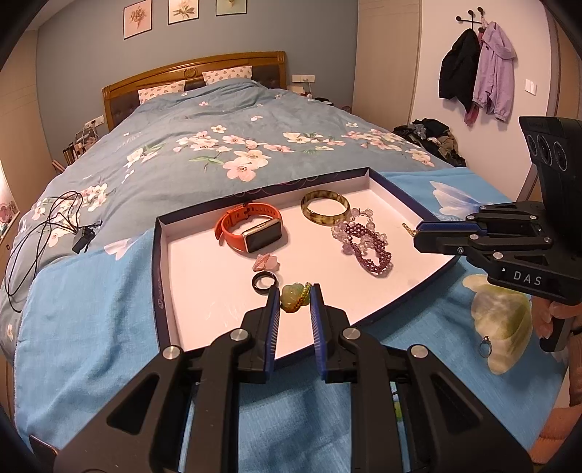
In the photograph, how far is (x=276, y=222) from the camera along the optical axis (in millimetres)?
223

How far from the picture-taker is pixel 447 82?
1031 mm

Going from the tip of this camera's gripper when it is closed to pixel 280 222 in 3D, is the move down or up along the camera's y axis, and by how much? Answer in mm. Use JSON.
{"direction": "up", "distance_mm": 47}

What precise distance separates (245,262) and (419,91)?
2.07m

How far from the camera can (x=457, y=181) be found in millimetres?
375

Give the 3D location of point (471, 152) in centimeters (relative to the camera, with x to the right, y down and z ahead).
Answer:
(130.9, -60.4, 117.1)

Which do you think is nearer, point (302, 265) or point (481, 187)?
point (302, 265)

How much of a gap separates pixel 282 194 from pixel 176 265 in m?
0.15

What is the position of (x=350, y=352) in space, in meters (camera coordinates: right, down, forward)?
(0.021, 0.043, 0.072)

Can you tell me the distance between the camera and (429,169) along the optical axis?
0.61 meters

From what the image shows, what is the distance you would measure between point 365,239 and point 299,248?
70 mm

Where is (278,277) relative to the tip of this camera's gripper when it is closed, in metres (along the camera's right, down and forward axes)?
(-0.014, 0.005, 0.072)

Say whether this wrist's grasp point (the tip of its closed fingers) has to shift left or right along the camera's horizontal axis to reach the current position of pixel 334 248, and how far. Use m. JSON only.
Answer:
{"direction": "right", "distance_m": 0.043}

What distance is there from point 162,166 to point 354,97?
98.85 inches

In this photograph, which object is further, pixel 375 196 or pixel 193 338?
pixel 375 196

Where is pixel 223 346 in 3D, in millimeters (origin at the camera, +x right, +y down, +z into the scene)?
(-25, 40, 70)

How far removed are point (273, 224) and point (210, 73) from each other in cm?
197.7

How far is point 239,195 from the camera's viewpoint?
0.25m

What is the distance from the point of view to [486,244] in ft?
0.35

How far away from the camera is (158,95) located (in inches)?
52.75

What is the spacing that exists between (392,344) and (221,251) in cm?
18.4

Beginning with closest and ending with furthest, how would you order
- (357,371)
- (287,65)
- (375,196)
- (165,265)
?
(357,371) < (165,265) < (375,196) < (287,65)

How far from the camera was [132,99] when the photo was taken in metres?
1.32

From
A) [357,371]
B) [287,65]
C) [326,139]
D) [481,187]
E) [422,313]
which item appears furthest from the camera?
[287,65]

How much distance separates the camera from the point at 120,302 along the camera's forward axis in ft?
0.53

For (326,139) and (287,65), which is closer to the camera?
(326,139)

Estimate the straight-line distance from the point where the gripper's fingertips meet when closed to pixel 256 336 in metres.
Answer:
0.05
